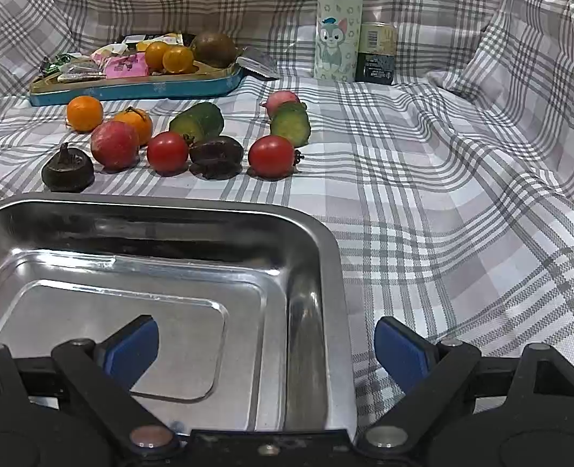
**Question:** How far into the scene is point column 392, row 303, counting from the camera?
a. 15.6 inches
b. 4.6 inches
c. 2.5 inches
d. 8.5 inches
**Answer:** d. 8.5 inches

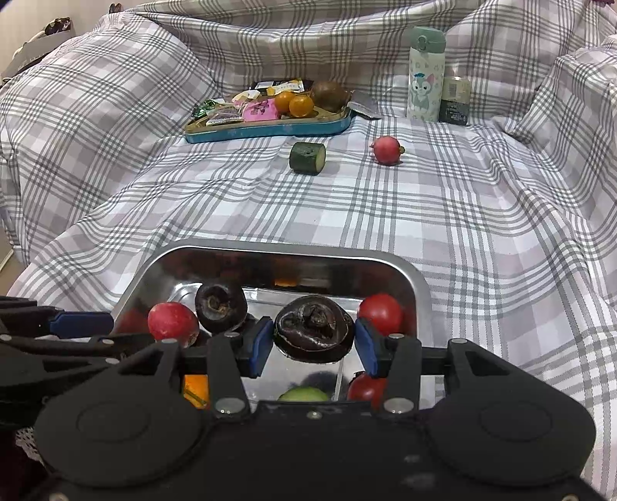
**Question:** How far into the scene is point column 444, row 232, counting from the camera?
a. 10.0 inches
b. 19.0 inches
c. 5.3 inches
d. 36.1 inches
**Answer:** a. 10.0 inches

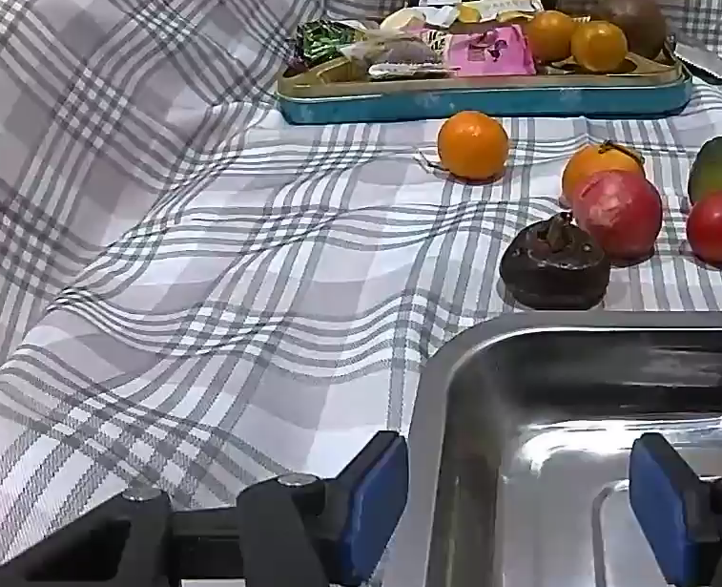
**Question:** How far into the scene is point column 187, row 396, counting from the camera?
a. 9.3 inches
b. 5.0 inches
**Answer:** a. 9.3 inches

